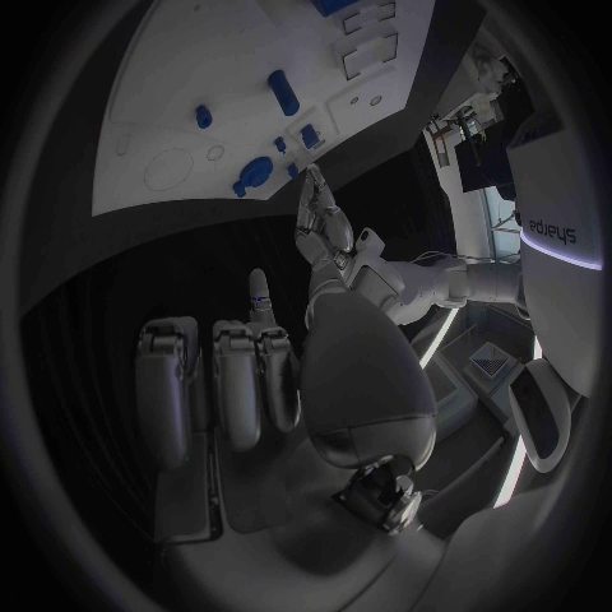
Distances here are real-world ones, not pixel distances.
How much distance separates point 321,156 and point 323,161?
0.127 ft

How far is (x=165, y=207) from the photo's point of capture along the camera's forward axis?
0.20 meters

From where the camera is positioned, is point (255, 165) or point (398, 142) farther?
point (398, 142)

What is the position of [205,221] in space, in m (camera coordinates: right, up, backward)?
(-0.217, 0.152, -0.334)

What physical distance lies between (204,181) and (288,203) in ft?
1.35

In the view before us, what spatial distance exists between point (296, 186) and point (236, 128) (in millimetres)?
349

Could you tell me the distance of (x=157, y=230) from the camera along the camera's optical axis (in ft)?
0.75

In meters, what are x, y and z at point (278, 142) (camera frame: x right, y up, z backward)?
(-0.036, 0.204, -0.221)

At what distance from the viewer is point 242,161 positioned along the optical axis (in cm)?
22.3

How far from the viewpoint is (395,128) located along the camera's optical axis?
1.064 ft

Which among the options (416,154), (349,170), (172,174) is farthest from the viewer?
(416,154)

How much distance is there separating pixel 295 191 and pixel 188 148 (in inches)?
15.96

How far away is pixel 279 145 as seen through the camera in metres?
0.22

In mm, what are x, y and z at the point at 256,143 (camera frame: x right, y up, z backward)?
(-65, 188, -202)

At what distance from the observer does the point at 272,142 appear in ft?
0.71

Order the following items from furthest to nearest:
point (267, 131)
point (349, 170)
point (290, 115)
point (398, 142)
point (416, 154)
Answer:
point (416, 154)
point (349, 170)
point (398, 142)
point (267, 131)
point (290, 115)

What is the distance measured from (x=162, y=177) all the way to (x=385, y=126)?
468mm

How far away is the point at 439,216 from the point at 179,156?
2.06 m

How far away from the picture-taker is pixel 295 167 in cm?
31.6

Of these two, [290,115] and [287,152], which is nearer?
[290,115]

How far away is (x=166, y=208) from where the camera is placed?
0.20 m

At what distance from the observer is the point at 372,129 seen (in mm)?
303

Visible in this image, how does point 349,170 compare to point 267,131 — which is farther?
point 349,170
